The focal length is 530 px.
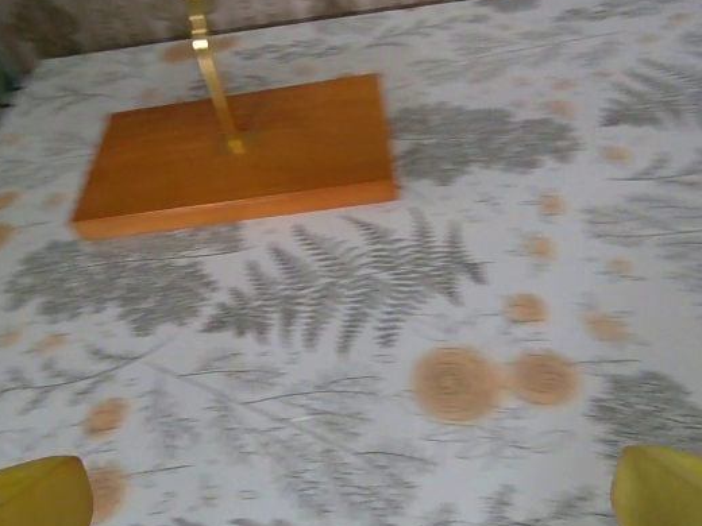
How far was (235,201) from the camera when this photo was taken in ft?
1.077

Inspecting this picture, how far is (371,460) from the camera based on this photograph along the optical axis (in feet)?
0.758

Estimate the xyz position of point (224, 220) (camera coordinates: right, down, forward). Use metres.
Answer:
(-0.081, -0.027, 0.338)

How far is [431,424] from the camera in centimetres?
23.9

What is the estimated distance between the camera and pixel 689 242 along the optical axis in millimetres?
286

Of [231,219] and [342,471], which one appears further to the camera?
[231,219]

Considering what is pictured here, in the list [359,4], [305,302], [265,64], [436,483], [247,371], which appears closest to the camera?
[436,483]

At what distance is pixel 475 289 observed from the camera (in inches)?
11.17

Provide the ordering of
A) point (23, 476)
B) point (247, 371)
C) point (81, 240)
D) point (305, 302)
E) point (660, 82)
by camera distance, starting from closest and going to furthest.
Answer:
point (23, 476)
point (247, 371)
point (305, 302)
point (81, 240)
point (660, 82)

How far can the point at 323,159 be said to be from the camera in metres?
0.341

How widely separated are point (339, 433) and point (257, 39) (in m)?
0.389

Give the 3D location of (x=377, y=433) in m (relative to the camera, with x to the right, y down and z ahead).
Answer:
(0.012, 0.079, 0.239)

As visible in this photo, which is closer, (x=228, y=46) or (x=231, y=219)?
(x=231, y=219)

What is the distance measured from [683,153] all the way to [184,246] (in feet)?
1.041

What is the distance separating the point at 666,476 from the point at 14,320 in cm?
34.2

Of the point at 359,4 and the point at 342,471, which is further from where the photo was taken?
the point at 359,4

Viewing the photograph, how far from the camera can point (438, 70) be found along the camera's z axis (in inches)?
16.56

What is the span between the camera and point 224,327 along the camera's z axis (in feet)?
0.944

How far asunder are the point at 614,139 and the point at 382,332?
206 mm

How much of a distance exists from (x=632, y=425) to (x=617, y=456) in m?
0.017

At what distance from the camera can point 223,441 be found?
0.804ft

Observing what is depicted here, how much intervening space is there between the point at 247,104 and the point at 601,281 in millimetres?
269

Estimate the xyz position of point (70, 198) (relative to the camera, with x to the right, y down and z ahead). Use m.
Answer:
(-0.204, -0.046, 0.378)
